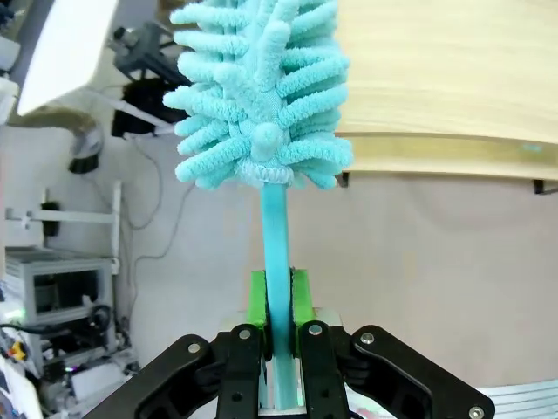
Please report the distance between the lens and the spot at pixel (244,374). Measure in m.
Its depth is about 0.088 m.
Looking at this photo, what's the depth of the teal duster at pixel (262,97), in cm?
Estimated at 9.5 cm.
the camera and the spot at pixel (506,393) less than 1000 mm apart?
yes
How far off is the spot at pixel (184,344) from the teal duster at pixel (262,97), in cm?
roughly 8.6 cm
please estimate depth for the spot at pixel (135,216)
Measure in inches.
71.4 in from the camera.
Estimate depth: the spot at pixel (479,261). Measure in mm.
Maybe 510 mm.
